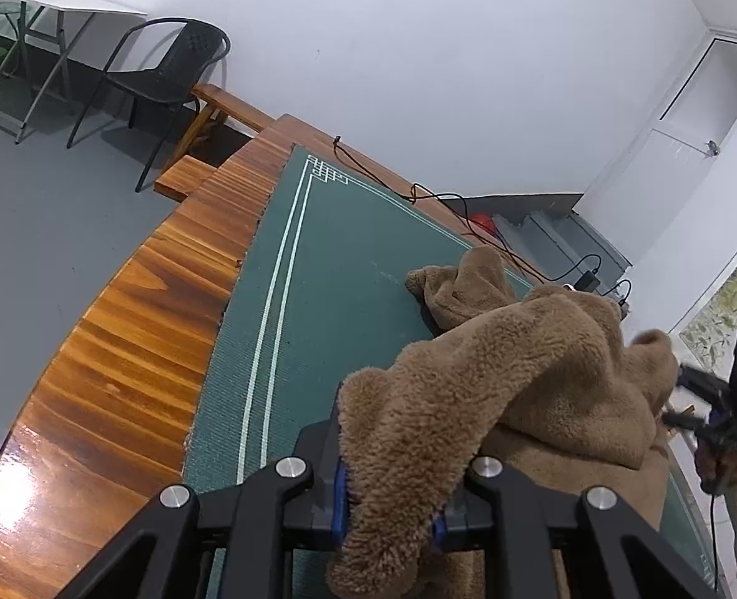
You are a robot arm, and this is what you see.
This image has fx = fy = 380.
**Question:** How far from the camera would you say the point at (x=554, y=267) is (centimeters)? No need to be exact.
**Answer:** 200 cm

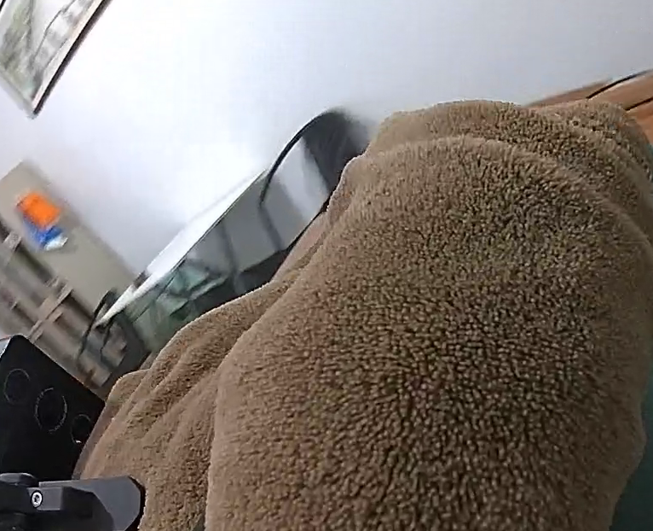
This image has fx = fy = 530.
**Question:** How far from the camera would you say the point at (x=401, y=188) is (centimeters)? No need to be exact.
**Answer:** 12 cm

